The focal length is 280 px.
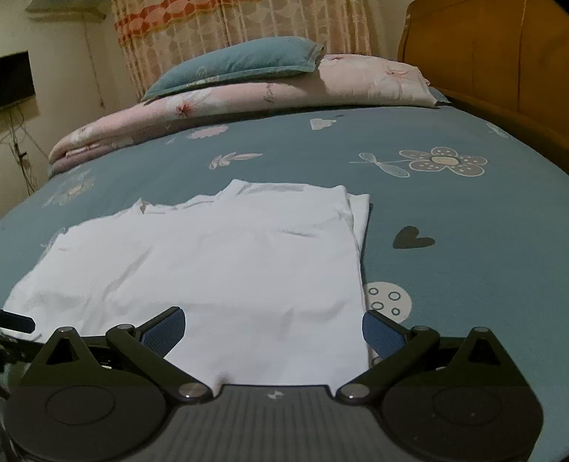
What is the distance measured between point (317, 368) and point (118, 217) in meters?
0.406

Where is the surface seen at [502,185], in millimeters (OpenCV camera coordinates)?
(321, -72, 310)

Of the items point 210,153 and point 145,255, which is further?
point 210,153

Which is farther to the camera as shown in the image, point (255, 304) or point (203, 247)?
point (203, 247)

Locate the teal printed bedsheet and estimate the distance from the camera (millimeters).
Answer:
[451,215], 270 millimeters

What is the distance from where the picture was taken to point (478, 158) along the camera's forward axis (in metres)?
0.400

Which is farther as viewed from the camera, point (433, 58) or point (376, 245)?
point (433, 58)

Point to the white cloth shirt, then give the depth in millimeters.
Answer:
(218,267), 247 millimeters

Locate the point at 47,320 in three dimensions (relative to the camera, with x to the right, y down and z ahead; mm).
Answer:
(-272, 97, 216)

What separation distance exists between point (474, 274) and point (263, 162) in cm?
39.0

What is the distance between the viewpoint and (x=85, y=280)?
10.58 inches

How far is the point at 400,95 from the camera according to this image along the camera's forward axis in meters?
0.801

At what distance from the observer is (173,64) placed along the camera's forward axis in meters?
2.088

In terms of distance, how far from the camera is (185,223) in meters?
0.331

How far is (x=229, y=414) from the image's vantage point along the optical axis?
4.6cm

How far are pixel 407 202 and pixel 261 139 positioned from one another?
42.6 cm

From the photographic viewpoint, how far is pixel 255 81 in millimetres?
865

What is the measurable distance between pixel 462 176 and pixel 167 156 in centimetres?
68.8

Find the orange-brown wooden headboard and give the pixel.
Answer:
(507, 63)

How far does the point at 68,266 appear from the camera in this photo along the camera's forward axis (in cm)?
30.3
